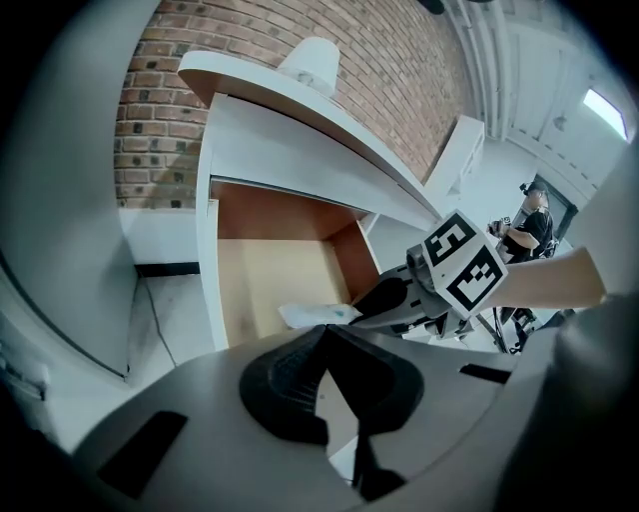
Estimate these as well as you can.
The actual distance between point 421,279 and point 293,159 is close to 20 centimeters.
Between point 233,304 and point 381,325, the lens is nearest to point 381,325.
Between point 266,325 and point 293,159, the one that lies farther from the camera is point 266,325.
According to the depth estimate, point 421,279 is 15 centimeters from the camera.
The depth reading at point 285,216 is 25 centimeters.
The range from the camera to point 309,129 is 13 centimeters.
